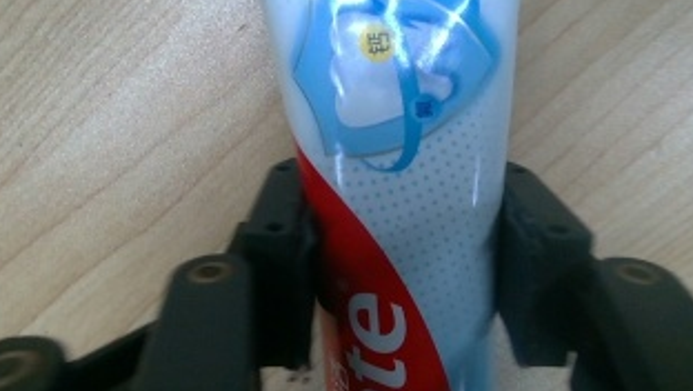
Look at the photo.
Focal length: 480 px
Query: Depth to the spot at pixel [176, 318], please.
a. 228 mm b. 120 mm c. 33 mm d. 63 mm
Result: d.
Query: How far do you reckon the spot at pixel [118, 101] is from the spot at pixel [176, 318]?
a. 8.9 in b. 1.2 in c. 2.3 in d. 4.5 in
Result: c.
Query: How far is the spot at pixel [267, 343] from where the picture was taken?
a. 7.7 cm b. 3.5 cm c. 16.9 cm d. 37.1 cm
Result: a.
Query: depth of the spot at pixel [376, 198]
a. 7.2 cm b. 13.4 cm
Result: a.
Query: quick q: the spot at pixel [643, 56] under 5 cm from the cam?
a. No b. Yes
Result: a.
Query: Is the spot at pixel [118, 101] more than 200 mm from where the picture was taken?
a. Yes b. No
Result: b.
